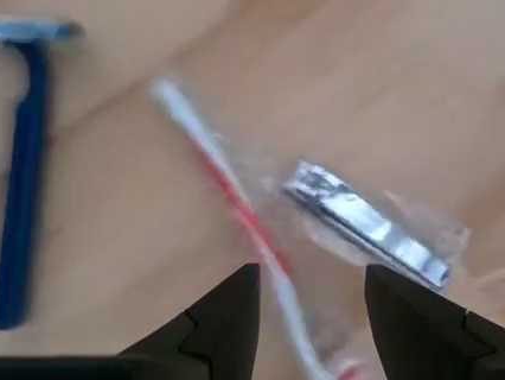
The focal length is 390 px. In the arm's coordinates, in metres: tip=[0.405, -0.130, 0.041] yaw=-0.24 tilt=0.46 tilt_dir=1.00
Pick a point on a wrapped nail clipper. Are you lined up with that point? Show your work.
Wrapped nail clipper: pixel (365, 226)
Going straight down, the gripper lands at: (289, 275)
Error right in the image: about 0.027 m
Error up in the image: about 0.019 m
Image right, in the arm's axes = (cos(yaw), sin(yaw)) = (cos(-0.24), sin(-0.24)) = (0.971, -0.238)
Image up, in the arm's axes = (-sin(yaw), cos(yaw)) = (0.238, 0.971)
Move = error right * image right + error up * image up = 0.027 * (0.971, -0.238) + 0.019 * (0.238, 0.971) = (0.031, 0.012) m
New position = tip + move = (0.405, -0.130) + (0.031, 0.012) = (0.436, -0.118) m
Distance to move = sqrt(0.031^2 + 0.012^2) = 0.033 m
Lined up (within 0.02 m)? 0.033 >= 0.02, so no
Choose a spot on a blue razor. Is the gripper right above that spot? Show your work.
Blue razor: pixel (17, 178)
Going straight down, the gripper lands at: (289, 275)
Error right in the image: about -0.101 m
Error up in the image: about 0.036 m
Image right, in the arm's axes = (cos(yaw), sin(yaw)) = (cos(-0.24), sin(-0.24)) = (0.971, -0.238)
Image up, in the arm's axes = (-sin(yaw), cos(yaw)) = (0.238, 0.971)
Move = error right * image right + error up * image up = -0.101 * (0.971, -0.238) + 0.036 * (0.238, 0.971) = (-0.090, 0.059) m
New position = tip + move = (0.405, -0.130) + (-0.090, 0.059) = (0.315, -0.071) m
Distance to move = sqrt((-0.090)^2 + 0.059^2) = 0.108 m
Lined up (within 0.02 m)? 0.108 >= 0.02, so no
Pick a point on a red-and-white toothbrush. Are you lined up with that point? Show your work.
Red-and-white toothbrush: pixel (255, 225)
Going straight down, the gripper lands at: (289, 275)
Error right in the image: about -0.014 m
Error up in the image: about 0.020 m
Image right, in the arm's axes = (cos(yaw), sin(yaw)) = (cos(-0.24), sin(-0.24)) = (0.971, -0.238)
Image up, in the arm's axes = (-sin(yaw), cos(yaw)) = (0.238, 0.971)
Move = error right * image right + error up * image up = -0.014 * (0.971, -0.238) + 0.020 * (0.238, 0.971) = (-0.009, 0.023) m
New position = tip + move = (0.405, -0.130) + (-0.009, 0.023) = (0.396, -0.107) m
Distance to move = sqrt((-0.009)^2 + 0.023^2) = 0.025 m
Lined up (within 0.02 m)? 0.025 >= 0.02, so no
